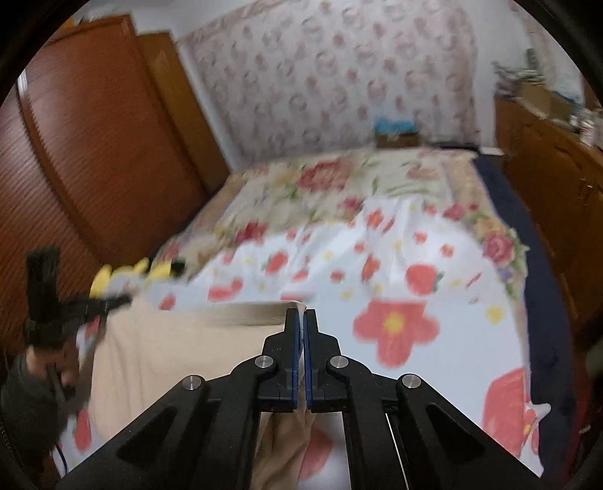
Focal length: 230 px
Question: Quick one: depth of point <493, 197> (centimetres)? Return JSON.
Answer: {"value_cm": 59.1}

Question: how about point <395, 397>, is it farther than 2.6 cm from the camera
Return JSON.
Answer: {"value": true}

Question: how far apart point <436, 90> and point <443, 127>
Use centimetres. Return JSON.
Answer: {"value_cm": 28.3}

